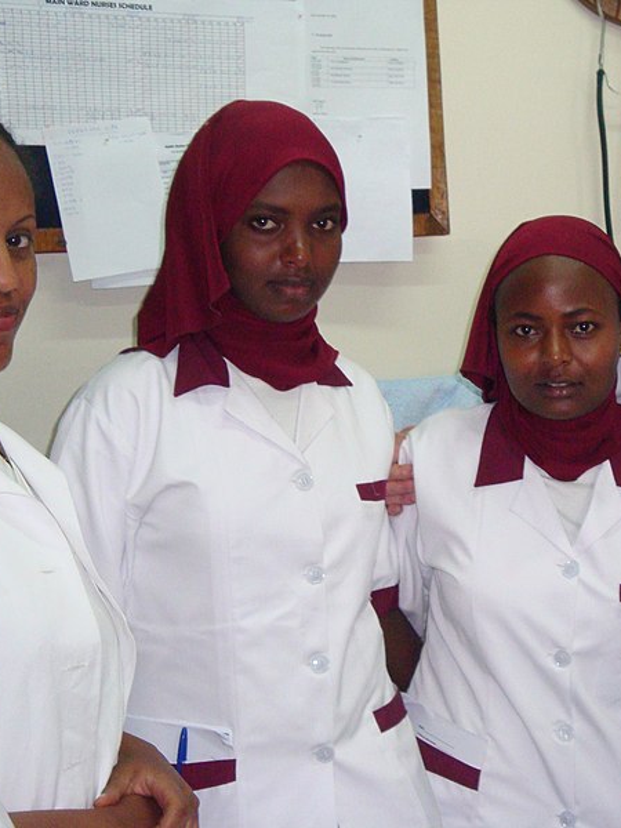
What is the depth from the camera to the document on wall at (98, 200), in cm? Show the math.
Edge pixels: (97, 123), (124, 276)
Actual size across the view ≈ 27.3 cm
Size in pixels = √((124 - 97)² + (276 - 123)²) = 155 px
Focal length ≈ 1070 px
Depth = focal length × actual size / size in pixels = 1070 × 27.3 / 155 = 188.5 cm
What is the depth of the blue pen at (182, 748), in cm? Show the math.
Edge pixels: (186, 727), (178, 772)
Actual size across the view ≈ 5.8 cm
Size in pixels = √((186 - 178)² + (772 - 727)²) = 46 px
Depth = focal length × actual size / size in pixels = 1070 × 5.8 / 46 = 134.9 cm
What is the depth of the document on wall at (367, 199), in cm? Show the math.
Edge pixels: (361, 117), (369, 262)
Actual size across the view ≈ 27.8 cm
Size in pixels = √((369 - 361)² + (262 - 117)²) = 145 px
Depth = focal length × actual size / size in pixels = 1070 × 27.8 / 145 = 205.1 cm
